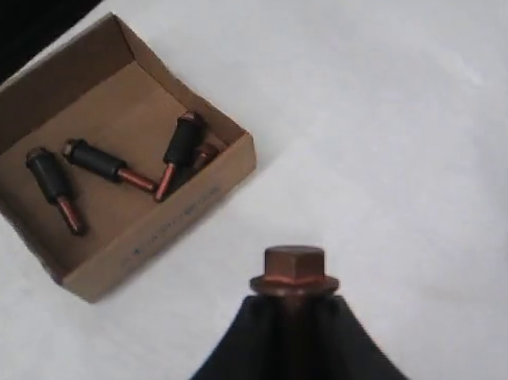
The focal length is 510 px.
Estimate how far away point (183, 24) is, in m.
0.405
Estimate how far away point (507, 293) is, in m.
0.339
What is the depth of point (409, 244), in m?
0.349
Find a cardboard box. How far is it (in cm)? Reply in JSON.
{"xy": [162, 213], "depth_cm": 31.0}
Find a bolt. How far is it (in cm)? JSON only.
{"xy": [293, 271], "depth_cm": 11.0}
